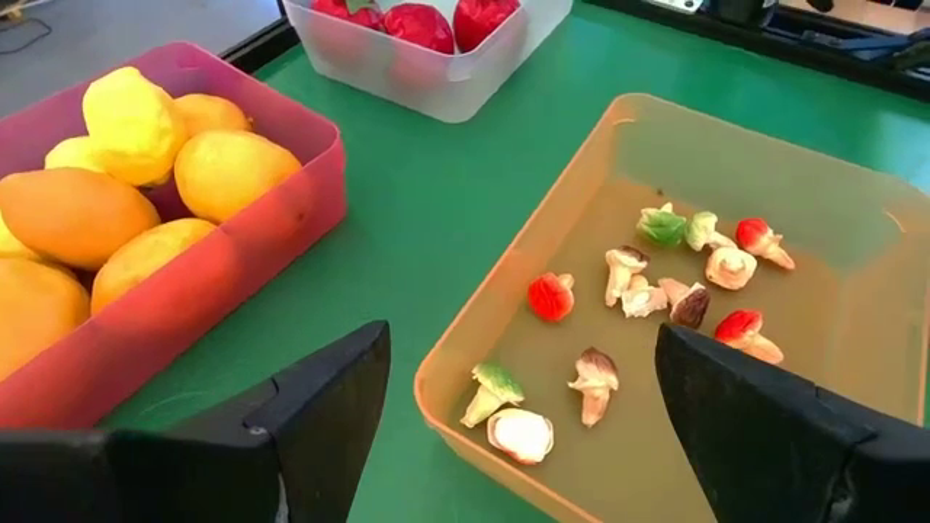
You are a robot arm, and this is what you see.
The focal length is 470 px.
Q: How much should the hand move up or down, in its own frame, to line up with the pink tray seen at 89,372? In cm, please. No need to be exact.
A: down: 7
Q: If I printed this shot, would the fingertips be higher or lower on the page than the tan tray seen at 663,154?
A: lower
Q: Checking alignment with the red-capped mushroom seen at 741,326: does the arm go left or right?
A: right
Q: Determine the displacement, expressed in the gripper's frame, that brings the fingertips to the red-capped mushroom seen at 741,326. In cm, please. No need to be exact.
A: right: 14, then down: 7, then forward: 14
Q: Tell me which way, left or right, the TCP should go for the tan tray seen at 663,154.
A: right
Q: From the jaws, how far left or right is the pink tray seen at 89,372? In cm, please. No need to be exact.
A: left: 20
